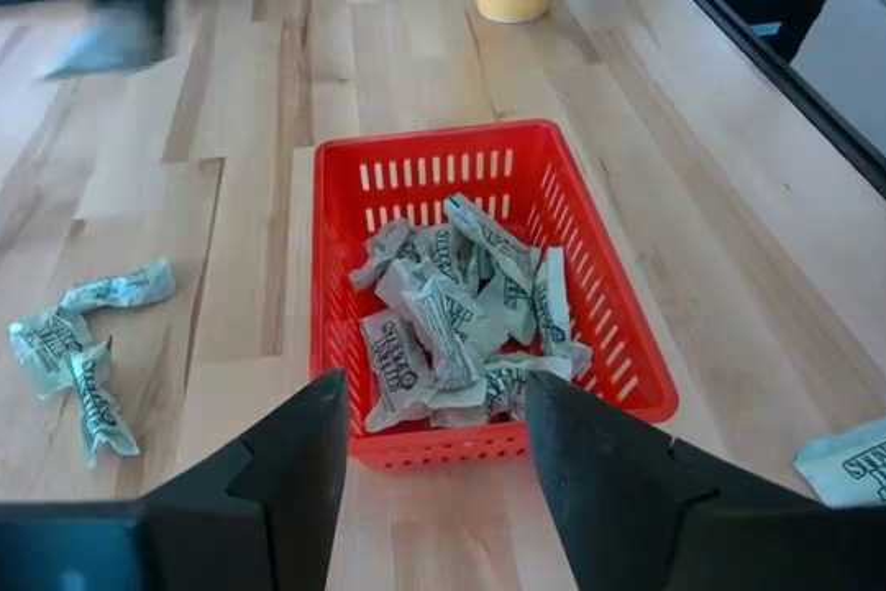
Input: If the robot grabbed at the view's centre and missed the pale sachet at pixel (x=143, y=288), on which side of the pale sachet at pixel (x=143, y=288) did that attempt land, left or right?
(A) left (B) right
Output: (B) right
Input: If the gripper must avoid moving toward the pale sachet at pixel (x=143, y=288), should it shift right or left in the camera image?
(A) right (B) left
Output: (A) right
